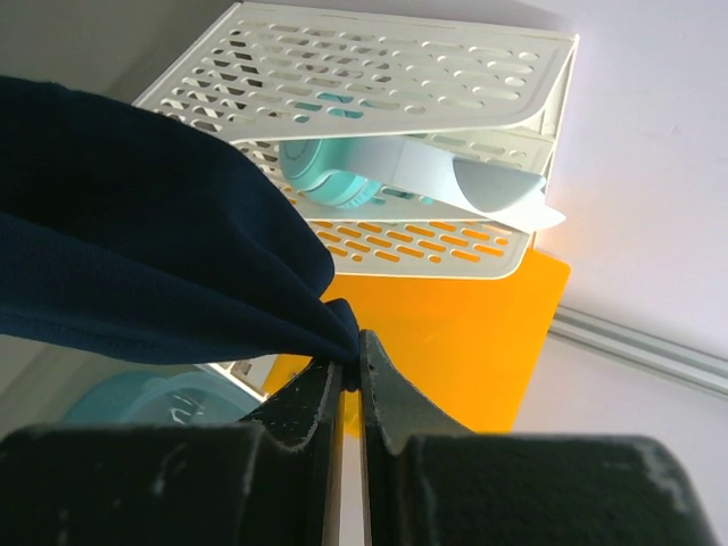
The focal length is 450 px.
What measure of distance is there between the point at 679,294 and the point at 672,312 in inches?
1.38

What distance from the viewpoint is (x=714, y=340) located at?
44.7cm

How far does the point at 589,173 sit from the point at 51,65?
38.6cm

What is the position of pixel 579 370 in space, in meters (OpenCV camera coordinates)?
(0.249, 0.108, 0.510)

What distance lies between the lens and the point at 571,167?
36.0cm

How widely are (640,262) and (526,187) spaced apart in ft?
0.82

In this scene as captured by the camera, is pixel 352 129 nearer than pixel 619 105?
Yes

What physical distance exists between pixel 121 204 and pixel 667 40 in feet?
0.98

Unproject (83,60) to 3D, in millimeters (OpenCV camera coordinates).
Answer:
(-182, -140, 286)

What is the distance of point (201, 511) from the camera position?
30 mm

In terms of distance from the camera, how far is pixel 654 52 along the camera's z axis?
0.26 meters

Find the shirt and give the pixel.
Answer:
(137, 250)

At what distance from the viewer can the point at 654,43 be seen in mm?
259

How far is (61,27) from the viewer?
269 millimetres

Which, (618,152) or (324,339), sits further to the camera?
(618,152)

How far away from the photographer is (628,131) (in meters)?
0.31

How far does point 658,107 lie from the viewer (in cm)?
28.7
